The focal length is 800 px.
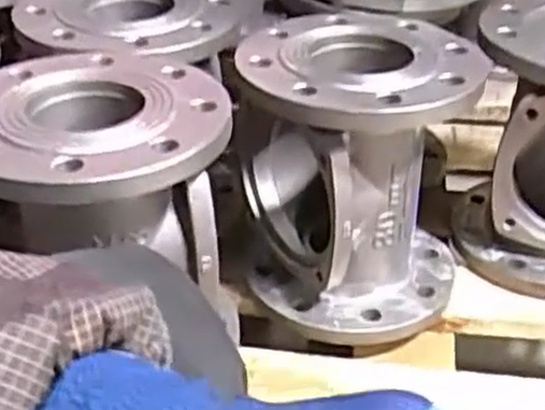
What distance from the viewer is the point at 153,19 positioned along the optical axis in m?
0.684

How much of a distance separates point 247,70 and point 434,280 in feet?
0.862

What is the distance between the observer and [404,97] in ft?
1.868

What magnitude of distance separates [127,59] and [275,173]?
16.8 cm

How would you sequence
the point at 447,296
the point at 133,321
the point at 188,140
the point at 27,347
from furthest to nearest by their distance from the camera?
the point at 447,296, the point at 188,140, the point at 133,321, the point at 27,347

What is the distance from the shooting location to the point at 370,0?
698 millimetres

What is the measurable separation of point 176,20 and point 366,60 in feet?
0.559

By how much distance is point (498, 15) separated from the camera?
2.265 ft

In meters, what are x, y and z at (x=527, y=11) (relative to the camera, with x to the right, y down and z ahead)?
(0.224, -0.169, 0.705)

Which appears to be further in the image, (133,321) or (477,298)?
(477,298)

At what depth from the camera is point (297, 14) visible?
72.2cm

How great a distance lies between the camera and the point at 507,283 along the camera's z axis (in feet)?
2.380

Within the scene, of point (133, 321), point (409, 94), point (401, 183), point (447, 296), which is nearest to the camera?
point (133, 321)

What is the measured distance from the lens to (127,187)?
493 millimetres

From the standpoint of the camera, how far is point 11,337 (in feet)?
0.646

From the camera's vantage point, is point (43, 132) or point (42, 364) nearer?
point (42, 364)

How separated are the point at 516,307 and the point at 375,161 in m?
0.206

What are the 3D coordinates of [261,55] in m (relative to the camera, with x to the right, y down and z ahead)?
(-0.008, -0.116, 0.635)

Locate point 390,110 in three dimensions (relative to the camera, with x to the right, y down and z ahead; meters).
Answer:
(0.082, -0.065, 0.557)

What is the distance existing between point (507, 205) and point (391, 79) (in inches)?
7.93

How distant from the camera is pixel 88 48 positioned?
0.648 metres

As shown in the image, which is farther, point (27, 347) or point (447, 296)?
point (447, 296)

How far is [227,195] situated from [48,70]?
28.3 centimetres
